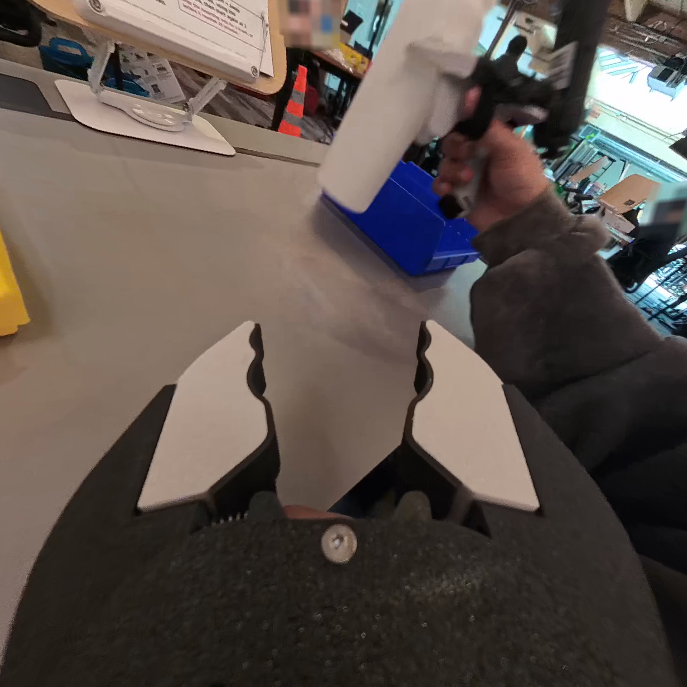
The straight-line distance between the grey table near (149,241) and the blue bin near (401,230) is 35.0 cm.
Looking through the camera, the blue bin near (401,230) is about 46.8 cm away.
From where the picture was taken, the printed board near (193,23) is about 37.7 cm away.
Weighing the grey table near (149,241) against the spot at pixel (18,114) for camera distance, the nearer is the grey table near (149,241).
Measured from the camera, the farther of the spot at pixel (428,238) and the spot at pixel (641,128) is the spot at pixel (641,128).
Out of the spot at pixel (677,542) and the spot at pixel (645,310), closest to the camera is the spot at pixel (677,542).
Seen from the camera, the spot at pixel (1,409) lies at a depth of 16.2 cm.
